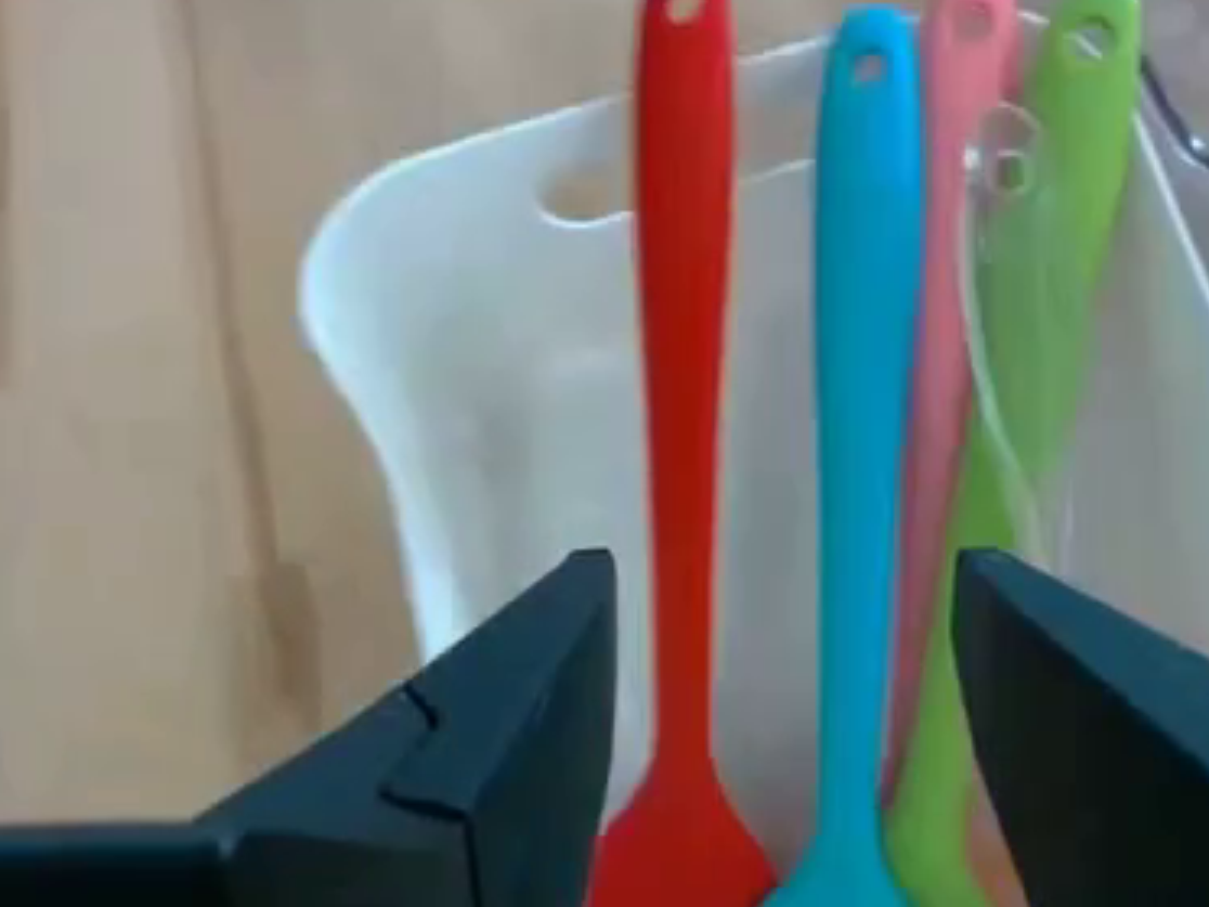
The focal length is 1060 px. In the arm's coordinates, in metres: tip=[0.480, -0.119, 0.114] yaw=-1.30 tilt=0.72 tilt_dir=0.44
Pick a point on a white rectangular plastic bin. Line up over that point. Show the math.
White rectangular plastic bin: at (372, 336)
Going straight down, the gripper lands at: (834, 679)
Offset right in the image ≈ -0.078 m
Offset up in the image ≈ 0.057 m
Image right, in the arm's axes = (cos(yaw), sin(yaw)) = (cos(-1.30), sin(-1.30)) = (0.267, -0.964)
Image up, in the arm's axes = (-sin(yaw), cos(yaw)) = (0.964, 0.267)
Move = offset right · image right + offset up · image up = -0.078 · (0.267, -0.964) + 0.057 · (0.964, 0.267) = (0.034, 0.090) m
New position = tip + move = (0.480, -0.119) + (0.034, 0.090) = (0.514, -0.029) m
Distance to move = √(0.034² + 0.090²) = 0.096 m
Already lined up (within 0.02 m)? 0.096 ≥ 0.02, so no
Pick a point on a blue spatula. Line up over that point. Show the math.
Blue spatula: at (859, 433)
Going straight down, the gripper lands at: (834, 679)
Offset right in the image ≈ 0.006 m
Offset up in the image ≈ 0.037 m
Image right, in the arm's axes = (cos(yaw), sin(yaw)) = (cos(-1.30), sin(-1.30)) = (0.267, -0.964)
Image up, in the arm's axes = (-sin(yaw), cos(yaw)) = (0.964, 0.267)
Move = offset right · image right + offset up · image up = 0.006 · (0.267, -0.964) + 0.037 · (0.964, 0.267) = (0.037, 0.004) m
New position = tip + move = (0.480, -0.119) + (0.037, 0.004) = (0.517, -0.115) m
Distance to move = √(0.037² + 0.004²) = 0.037 m
Already lined up (within 0.02 m)? 0.037 ≥ 0.02, so no
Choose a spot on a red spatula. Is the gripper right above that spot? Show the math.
Red spatula: at (684, 336)
Going straight down, the gripper lands at: (834, 679)
Offset right in the image ≈ -0.022 m
Offset up in the image ≈ 0.052 m
Image right, in the arm's axes = (cos(yaw), sin(yaw)) = (cos(-1.30), sin(-1.30)) = (0.267, -0.964)
Image up, in the arm's axes = (-sin(yaw), cos(yaw)) = (0.964, 0.267)
Move = offset right · image right + offset up · image up = -0.022 · (0.267, -0.964) + 0.052 · (0.964, 0.267) = (0.044, 0.035) m
New position = tip + move = (0.480, -0.119) + (0.044, 0.035) = (0.524, -0.084) m
Distance to move = √(0.044² + 0.035²) = 0.056 m
Lined up (within 0.02 m)? 0.056 ≥ 0.02, so no
